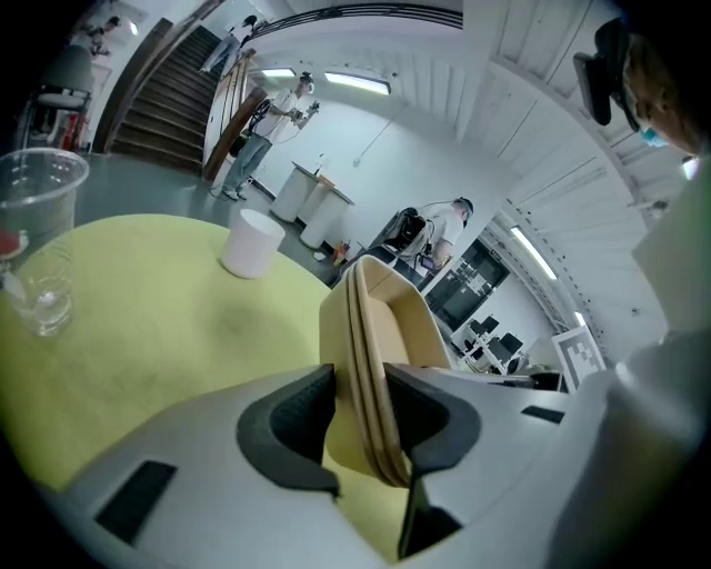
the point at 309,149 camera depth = 2.27 m
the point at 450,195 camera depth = 1.76 m
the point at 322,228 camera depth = 1.92 m
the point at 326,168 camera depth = 2.22 m
